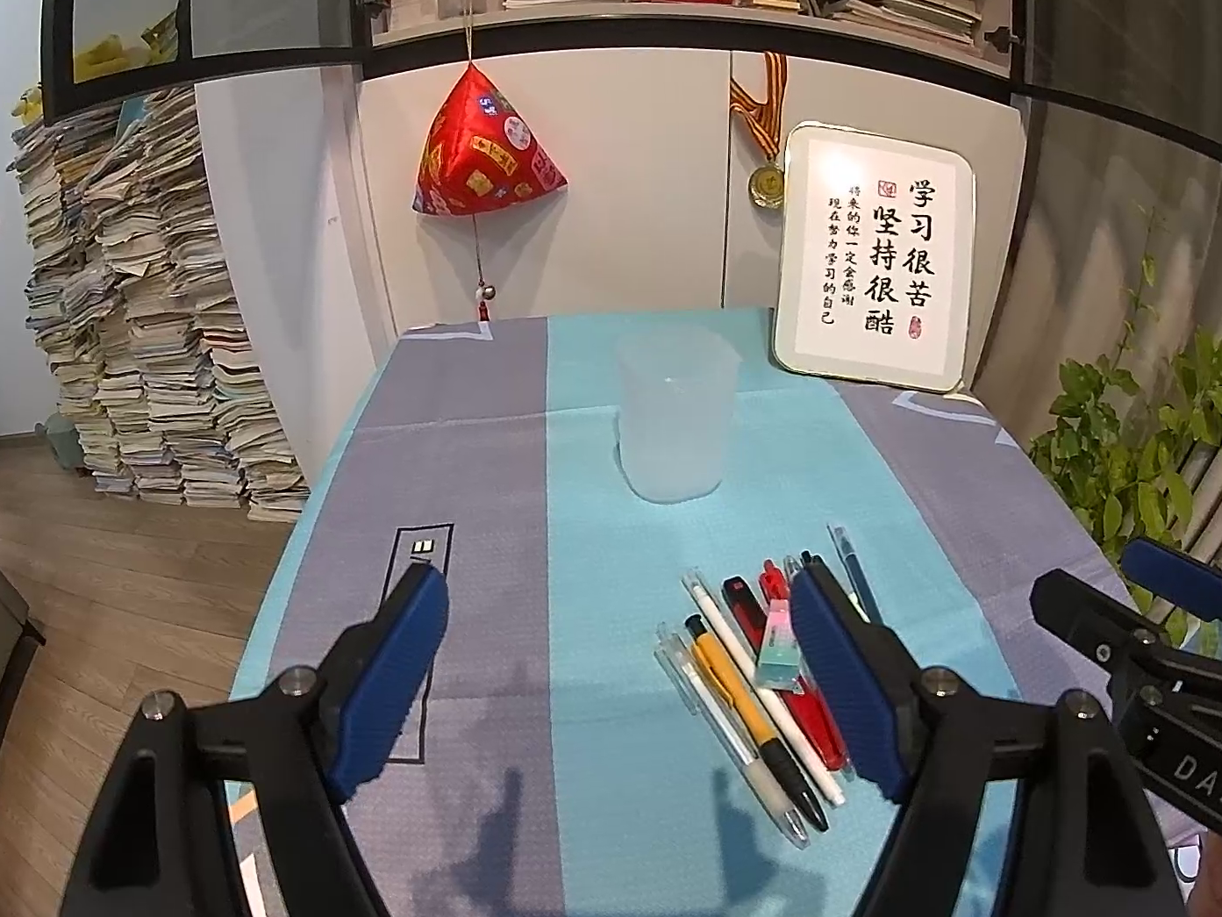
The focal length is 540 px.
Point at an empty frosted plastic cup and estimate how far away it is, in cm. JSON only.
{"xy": [676, 419], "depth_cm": 31.3}
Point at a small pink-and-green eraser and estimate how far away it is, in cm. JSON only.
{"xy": [779, 643], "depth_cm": 24.1}
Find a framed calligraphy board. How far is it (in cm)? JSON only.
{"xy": [878, 270], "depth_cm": 44.3}
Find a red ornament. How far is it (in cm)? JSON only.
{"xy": [488, 156], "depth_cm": 53.9}
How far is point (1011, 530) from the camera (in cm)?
31.1
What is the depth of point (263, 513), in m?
1.023
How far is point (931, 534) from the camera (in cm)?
31.5
